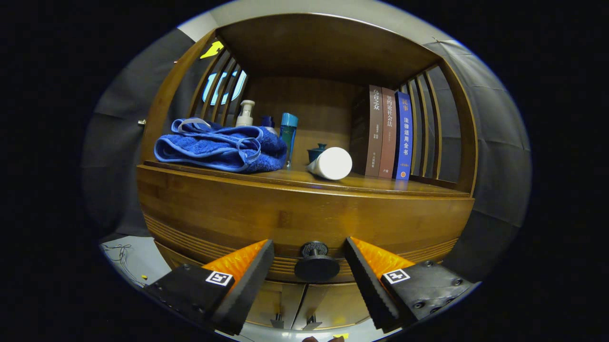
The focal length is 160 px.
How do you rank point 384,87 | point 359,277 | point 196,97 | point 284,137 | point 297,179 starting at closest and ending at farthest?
1. point 359,277
2. point 297,179
3. point 196,97
4. point 284,137
5. point 384,87

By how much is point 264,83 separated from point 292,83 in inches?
3.95

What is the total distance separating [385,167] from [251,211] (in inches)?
12.19

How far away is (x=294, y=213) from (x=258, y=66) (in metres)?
0.526

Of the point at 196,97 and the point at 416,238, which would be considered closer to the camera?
the point at 416,238

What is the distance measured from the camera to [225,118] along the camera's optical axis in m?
0.358

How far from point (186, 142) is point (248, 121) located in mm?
229

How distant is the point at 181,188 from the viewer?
0.121 m

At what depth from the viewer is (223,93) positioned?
12.19 inches

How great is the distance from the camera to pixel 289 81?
0.440 metres

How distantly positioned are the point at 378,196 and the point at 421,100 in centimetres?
36.6

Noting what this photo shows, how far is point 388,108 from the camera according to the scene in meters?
0.307

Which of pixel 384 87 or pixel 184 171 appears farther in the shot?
pixel 384 87

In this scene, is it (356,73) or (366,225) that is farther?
(356,73)

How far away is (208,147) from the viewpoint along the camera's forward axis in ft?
0.460

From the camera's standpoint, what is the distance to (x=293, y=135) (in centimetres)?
35.1

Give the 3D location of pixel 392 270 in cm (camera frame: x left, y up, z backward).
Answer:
(-5.5, -7.0, -7.4)

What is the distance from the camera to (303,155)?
0.472 meters

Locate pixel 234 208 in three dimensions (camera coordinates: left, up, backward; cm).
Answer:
(6.6, -3.2, -12.6)

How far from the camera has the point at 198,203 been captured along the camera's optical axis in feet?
0.407

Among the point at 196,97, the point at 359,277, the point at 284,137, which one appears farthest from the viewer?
the point at 284,137

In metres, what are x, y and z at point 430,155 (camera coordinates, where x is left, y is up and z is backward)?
(-0.292, 0.061, -0.286)

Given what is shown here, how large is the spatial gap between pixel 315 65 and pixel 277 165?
1.286 feet
